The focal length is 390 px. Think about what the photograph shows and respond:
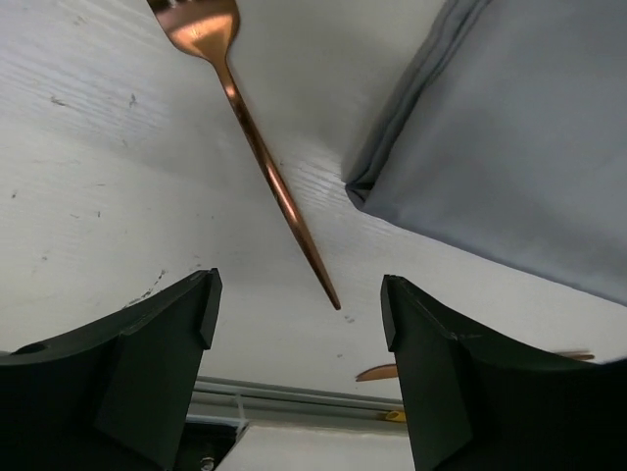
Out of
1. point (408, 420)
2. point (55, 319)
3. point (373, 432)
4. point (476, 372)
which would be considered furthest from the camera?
point (373, 432)

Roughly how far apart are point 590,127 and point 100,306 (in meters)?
0.265

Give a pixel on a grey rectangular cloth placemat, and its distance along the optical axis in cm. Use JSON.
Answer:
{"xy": [509, 128], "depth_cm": 17.5}

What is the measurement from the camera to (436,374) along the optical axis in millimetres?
91

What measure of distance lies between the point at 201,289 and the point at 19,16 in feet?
0.347

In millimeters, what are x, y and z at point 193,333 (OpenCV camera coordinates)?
(-41, 32, 130)

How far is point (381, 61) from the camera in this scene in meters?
0.150

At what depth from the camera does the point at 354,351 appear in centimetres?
27.4

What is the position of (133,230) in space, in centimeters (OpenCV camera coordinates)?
(-8.5, -0.4, 18.0)

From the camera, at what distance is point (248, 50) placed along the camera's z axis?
140 mm

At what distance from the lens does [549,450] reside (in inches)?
2.12

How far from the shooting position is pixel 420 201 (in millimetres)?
191

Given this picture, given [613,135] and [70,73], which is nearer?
[70,73]

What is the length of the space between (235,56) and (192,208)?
2.77 inches

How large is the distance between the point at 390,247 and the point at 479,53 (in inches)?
4.09

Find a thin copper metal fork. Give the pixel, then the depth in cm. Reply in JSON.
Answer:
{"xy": [265, 167], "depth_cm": 16.8}

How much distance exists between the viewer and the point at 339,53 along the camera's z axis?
0.146 metres

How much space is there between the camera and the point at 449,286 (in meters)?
0.245

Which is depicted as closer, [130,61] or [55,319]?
[130,61]
